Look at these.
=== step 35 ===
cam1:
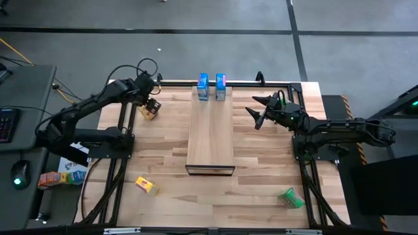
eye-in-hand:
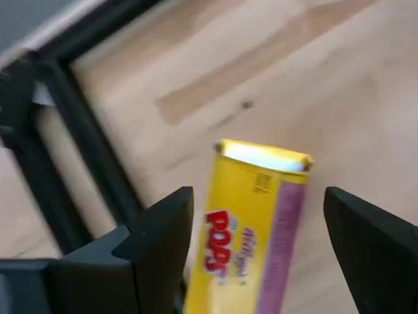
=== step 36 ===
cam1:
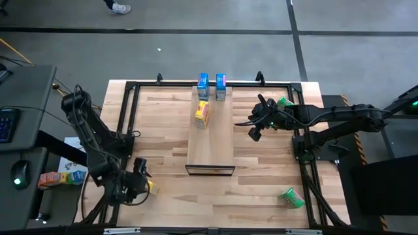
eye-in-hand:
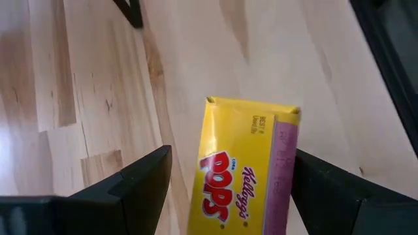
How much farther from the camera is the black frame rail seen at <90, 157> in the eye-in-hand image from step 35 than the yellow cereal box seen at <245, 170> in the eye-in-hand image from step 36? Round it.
6 in.

